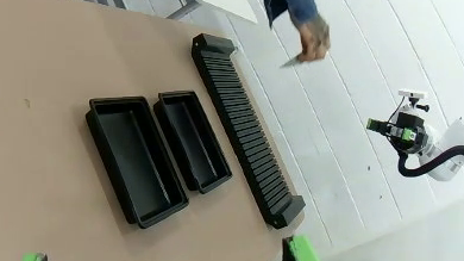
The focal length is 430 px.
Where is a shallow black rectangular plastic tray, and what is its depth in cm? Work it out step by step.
Position in the image: (144, 176)
Endpoints: (111, 99), (161, 220)
Apparent span = sqrt((161 - 111)^2 + (220 - 99)^2) = 131 px
Physical span ≈ 18.7 cm
Depth = focal length * physical span / apparent span = 430 * 18.7 / 131 = 61.4 cm
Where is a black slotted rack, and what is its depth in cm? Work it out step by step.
Position in the image: (278, 205)
Endpoints: (204, 35), (290, 224)
Apparent span = sqrt((290 - 204)^2 + (224 - 35)^2) = 208 px
Physical span ≈ 47.4 cm
Depth = focal length * physical span / apparent span = 430 * 47.4 / 208 = 98.0 cm
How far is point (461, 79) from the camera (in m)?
1.617
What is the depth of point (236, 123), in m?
0.966
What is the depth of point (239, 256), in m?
0.776
